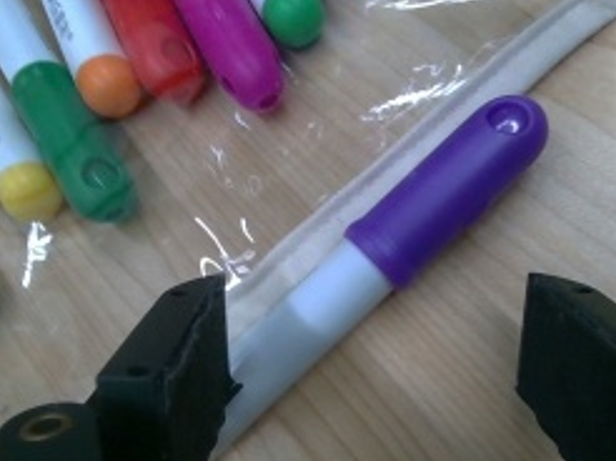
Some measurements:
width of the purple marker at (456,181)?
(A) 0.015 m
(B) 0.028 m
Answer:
(A) 0.015 m
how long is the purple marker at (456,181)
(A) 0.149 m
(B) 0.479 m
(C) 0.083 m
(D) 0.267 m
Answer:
(C) 0.083 m
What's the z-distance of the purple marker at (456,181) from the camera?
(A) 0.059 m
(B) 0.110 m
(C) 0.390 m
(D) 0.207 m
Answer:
(B) 0.110 m
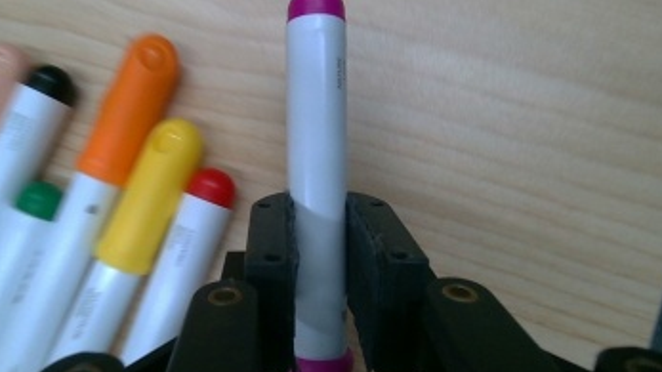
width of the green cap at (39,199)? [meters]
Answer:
0.011 m.
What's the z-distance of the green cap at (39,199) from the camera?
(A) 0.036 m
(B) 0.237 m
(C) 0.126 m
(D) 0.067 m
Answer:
(C) 0.126 m
